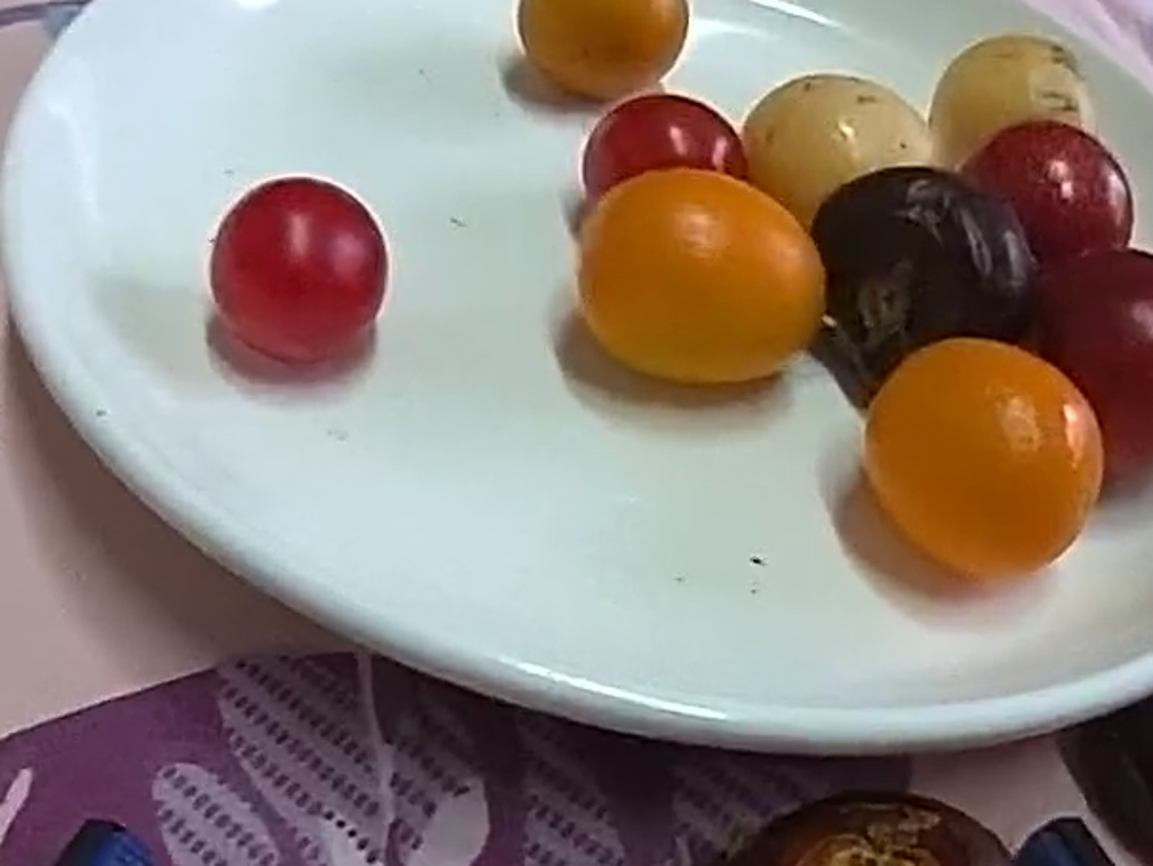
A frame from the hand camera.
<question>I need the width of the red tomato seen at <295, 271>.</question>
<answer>0.028 m</answer>
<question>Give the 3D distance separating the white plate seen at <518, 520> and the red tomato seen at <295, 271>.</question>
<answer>0.052 m</answer>
